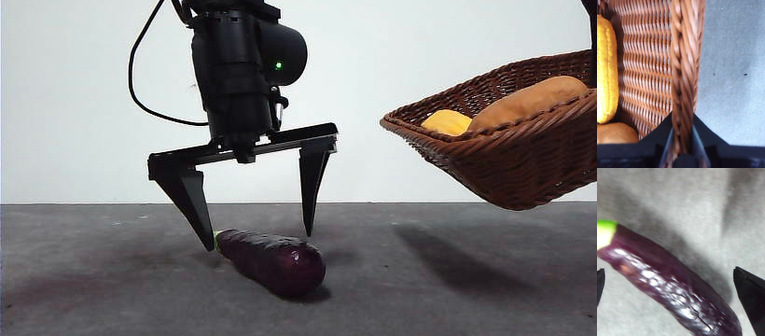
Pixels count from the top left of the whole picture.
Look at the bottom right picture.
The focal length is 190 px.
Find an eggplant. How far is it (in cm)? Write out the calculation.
Pixel: (666, 286)
Edges: (641, 290), (670, 253)
Apparent size = sqrt((670 - 641)^2 + (290 - 253)^2) = 47 px
Real size ≈ 3.3 cm
Distance from the camera = focal length * real size / apparent size = 190 * 3.3 / 47 = 13.3 cm
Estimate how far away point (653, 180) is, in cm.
13.8
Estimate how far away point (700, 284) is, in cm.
14.9
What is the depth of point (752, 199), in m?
0.157
